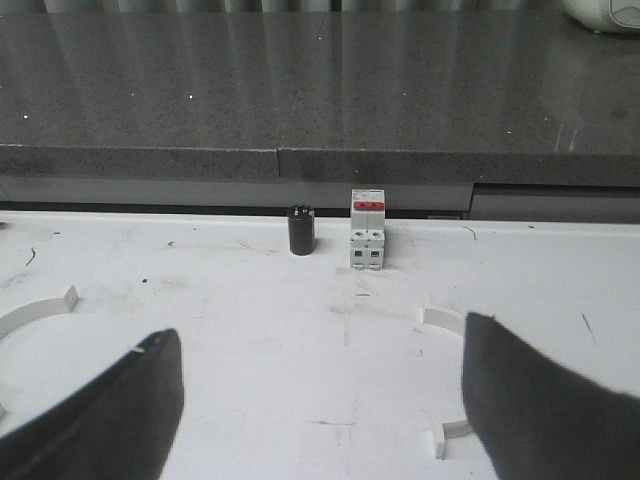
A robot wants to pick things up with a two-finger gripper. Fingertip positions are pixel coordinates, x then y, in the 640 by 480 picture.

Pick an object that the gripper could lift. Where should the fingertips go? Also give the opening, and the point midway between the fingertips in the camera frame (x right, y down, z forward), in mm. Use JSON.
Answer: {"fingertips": [[341, 224], [394, 225]], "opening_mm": 56, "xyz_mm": [54, -4, 526]}

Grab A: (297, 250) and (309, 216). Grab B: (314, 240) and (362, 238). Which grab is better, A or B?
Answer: A

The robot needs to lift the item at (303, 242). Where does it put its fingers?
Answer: [[279, 233], [323, 231]]

